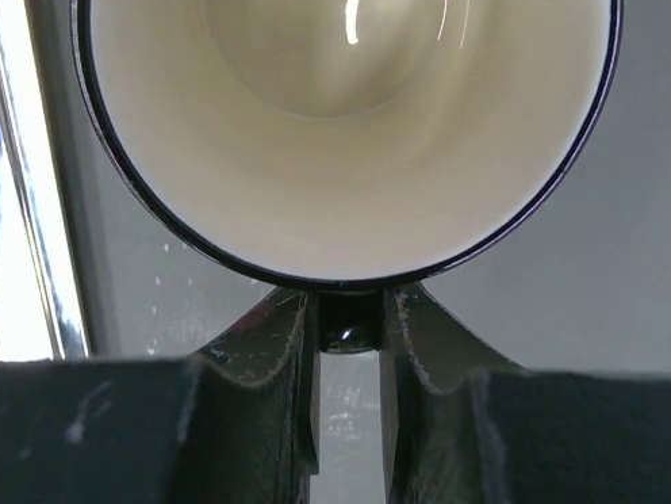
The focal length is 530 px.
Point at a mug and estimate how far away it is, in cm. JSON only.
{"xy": [348, 56], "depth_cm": 16.1}
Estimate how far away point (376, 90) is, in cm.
16.1
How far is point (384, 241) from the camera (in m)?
0.11
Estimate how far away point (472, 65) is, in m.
0.13
